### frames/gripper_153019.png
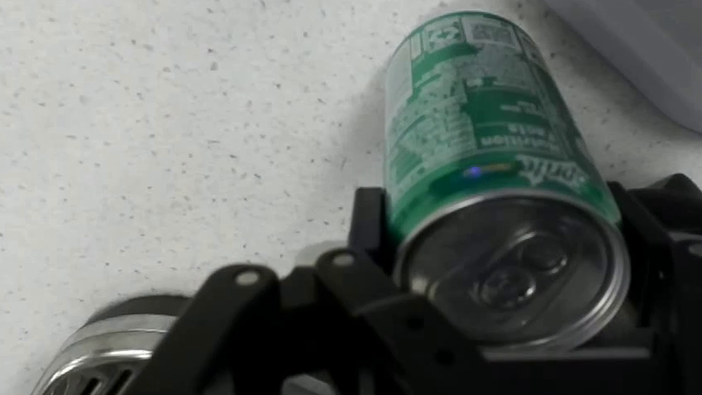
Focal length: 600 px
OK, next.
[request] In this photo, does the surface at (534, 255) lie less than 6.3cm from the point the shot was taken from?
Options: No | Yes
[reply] No
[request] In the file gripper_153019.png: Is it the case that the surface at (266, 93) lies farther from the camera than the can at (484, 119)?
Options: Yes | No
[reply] Yes
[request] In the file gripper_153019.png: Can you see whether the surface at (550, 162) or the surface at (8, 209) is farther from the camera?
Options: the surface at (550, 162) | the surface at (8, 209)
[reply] the surface at (8, 209)
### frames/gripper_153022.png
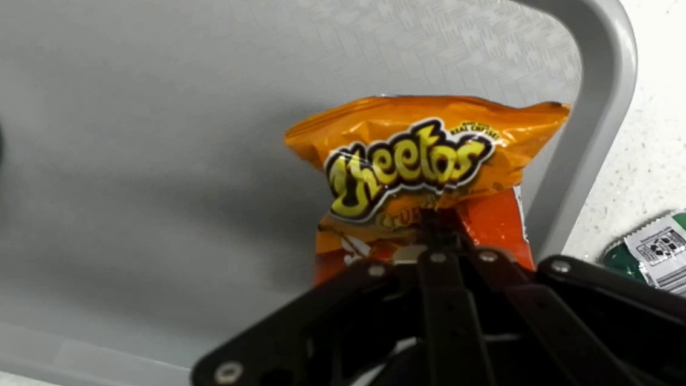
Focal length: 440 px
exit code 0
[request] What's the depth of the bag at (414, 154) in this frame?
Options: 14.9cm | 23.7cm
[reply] 14.9cm
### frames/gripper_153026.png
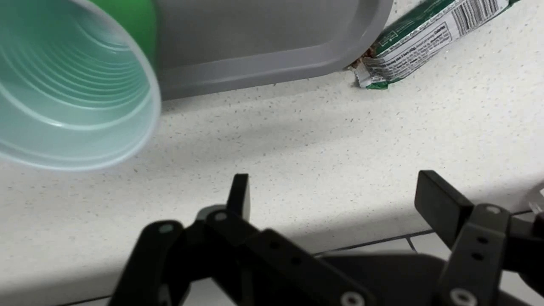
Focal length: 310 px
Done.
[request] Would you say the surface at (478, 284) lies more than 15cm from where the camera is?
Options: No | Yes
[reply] No
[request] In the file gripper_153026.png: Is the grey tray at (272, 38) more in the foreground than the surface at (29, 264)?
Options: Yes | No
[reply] Yes
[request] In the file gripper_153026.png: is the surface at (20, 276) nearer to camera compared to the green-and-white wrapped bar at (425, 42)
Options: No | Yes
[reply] No
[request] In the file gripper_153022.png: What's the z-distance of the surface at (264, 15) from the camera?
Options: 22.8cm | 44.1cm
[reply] 22.8cm
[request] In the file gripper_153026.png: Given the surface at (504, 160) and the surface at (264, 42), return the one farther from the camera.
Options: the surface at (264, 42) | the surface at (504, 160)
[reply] the surface at (504, 160)
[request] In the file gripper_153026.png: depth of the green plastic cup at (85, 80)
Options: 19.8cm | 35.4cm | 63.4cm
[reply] 19.8cm
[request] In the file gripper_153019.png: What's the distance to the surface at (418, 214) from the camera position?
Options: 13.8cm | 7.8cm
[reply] 13.8cm
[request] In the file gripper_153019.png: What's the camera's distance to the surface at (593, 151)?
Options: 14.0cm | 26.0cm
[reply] 26.0cm
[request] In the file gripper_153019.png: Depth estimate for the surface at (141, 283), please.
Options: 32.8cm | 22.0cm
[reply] 32.8cm
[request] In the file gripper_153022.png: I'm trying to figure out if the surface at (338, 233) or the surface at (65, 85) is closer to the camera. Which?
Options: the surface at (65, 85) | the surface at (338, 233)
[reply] the surface at (338, 233)
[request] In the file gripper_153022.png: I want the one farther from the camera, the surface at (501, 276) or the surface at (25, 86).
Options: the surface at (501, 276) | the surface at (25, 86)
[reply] the surface at (25, 86)
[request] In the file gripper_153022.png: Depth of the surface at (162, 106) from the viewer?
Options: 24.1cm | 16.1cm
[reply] 24.1cm
